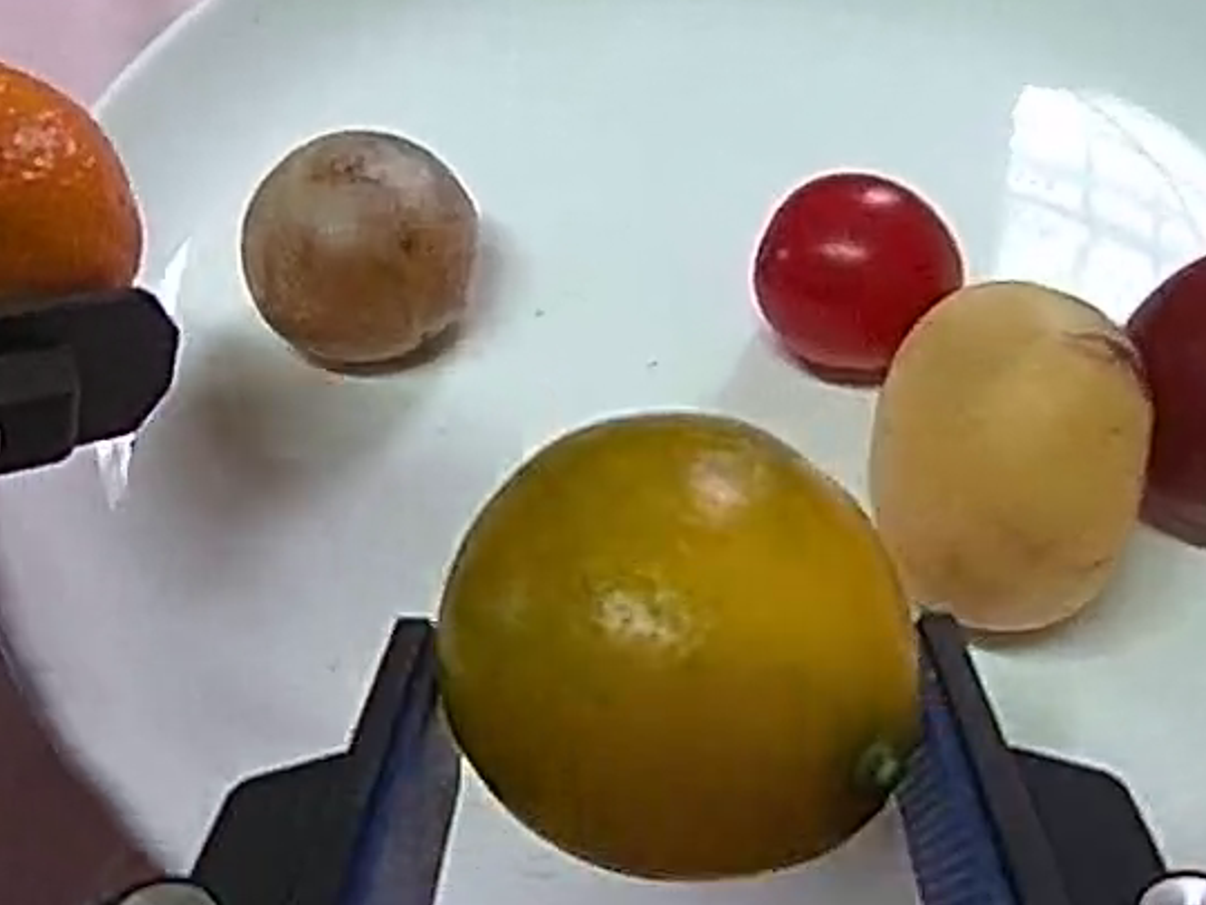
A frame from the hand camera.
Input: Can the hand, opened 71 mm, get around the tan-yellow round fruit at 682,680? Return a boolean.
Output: True
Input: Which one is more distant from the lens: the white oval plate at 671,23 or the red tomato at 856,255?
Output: white oval plate
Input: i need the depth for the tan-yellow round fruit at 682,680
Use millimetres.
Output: 97
